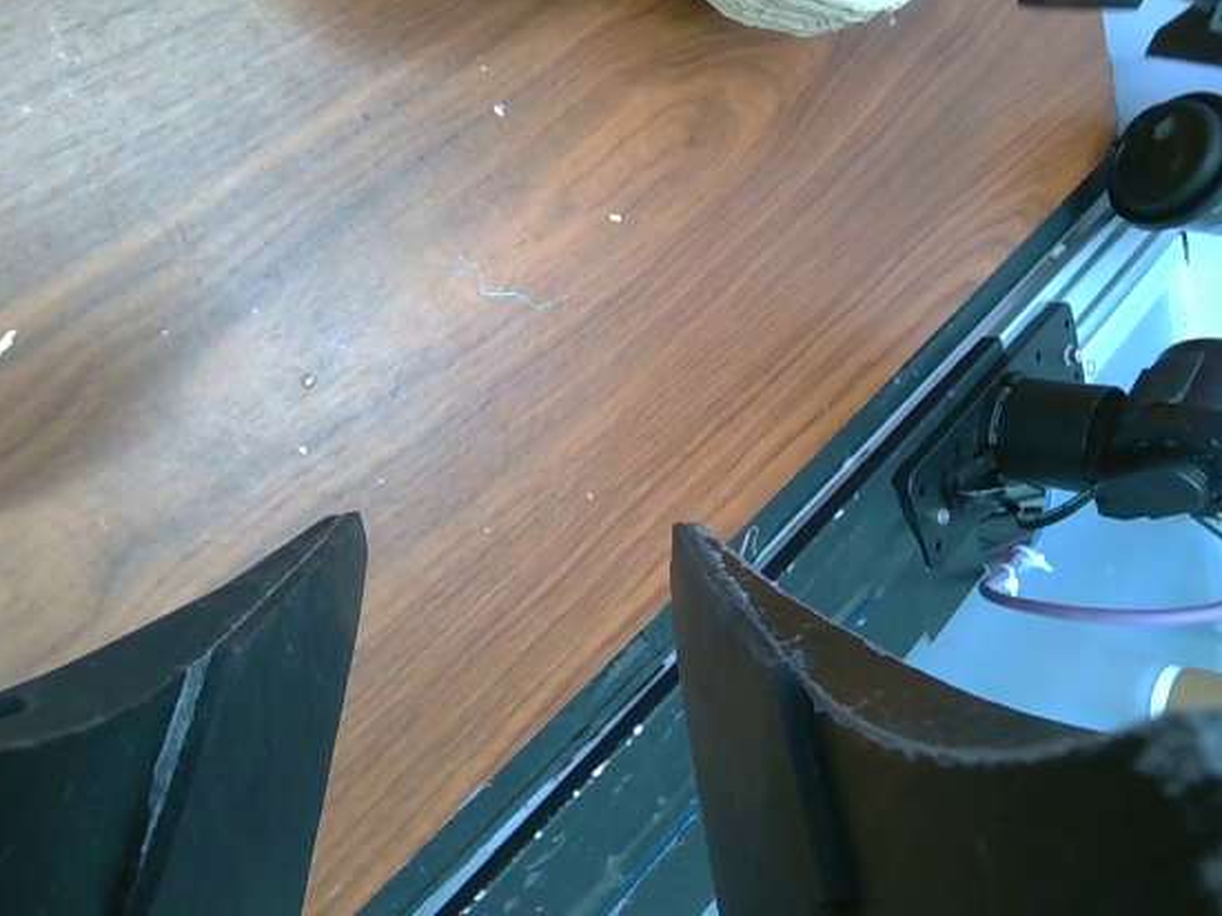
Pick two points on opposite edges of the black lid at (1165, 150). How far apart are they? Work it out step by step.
Actual span: about 7.0 cm
Opposite edges: (1130, 124), (1213, 187)
Span in the image = sqrt((1213 - 1130)^2 + (187 - 124)^2) = 104 px
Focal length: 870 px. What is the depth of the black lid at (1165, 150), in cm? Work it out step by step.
Depth = focal length * actual span / span in the image = 870 * 7.0 / 104 = 58.6 cm
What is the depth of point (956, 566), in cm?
51.0
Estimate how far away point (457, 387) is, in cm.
31.1
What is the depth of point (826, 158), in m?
0.417
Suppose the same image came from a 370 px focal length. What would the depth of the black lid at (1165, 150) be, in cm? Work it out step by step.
Depth = focal length * actual span / span in the image = 370 * 7.0 / 104 = 24.9 cm
